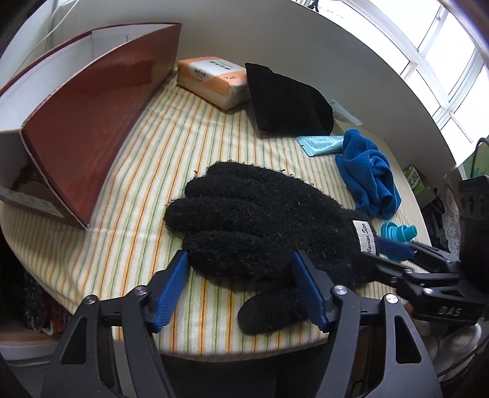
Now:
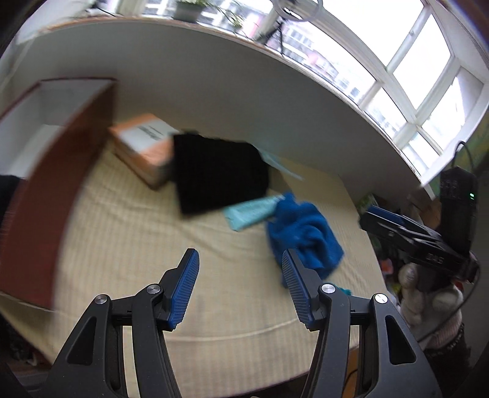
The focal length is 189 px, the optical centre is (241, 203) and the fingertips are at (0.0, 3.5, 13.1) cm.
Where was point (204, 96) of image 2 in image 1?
[267, 46]
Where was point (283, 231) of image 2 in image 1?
[357, 157]
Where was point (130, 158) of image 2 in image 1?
[202, 85]
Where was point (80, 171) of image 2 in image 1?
[142, 98]
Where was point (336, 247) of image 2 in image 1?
[396, 190]
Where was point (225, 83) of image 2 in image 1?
[288, 36]
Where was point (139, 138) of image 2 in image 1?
[211, 67]
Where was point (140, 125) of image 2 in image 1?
[209, 61]
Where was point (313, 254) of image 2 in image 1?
[382, 183]
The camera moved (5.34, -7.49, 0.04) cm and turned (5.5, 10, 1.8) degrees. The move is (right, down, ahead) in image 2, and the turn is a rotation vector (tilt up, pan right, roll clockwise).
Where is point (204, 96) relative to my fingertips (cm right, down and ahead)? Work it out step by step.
Same point in image 1: (267, 46)
Lens distortion: too large to triangulate
Estimated depth ≈ 27.7 cm
Right of the camera ≈ -6.3 cm
Down from the camera ≈ -18.1 cm
Offset = (right, down, depth) - fingertips = (-6.3, -18.1, 27.7) - (0.0, 3.5, 13.1) = (-6.3, -21.6, 14.6) cm
Between the fingers? no
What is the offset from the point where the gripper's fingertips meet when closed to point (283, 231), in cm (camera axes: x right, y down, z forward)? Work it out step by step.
Same point in image 1: (357, 157)
Lens distortion: too large to triangulate
Estimated depth ≈ 22.2 cm
Right of the camera ≈ 5.1 cm
Down from the camera ≈ 3.4 cm
Offset = (right, down, depth) - fingertips = (5.1, 3.4, 22.2) - (0.0, 3.5, 13.1) = (5.1, -0.1, 9.1) cm
Between the fingers? no
